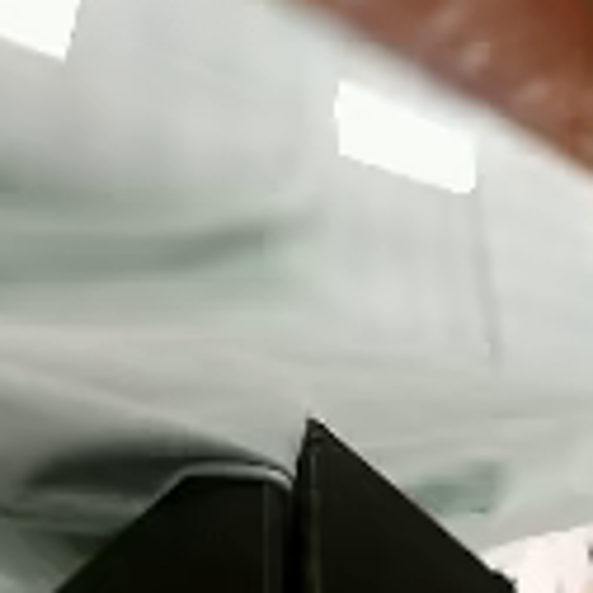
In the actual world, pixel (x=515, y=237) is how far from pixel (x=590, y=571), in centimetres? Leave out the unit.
34.2
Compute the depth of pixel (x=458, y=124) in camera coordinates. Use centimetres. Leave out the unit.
108.0
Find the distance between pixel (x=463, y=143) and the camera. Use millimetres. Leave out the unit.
1081
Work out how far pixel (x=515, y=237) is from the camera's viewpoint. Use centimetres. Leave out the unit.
112.6
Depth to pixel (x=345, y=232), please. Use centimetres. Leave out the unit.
85.3
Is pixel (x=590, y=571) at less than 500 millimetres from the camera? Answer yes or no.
No
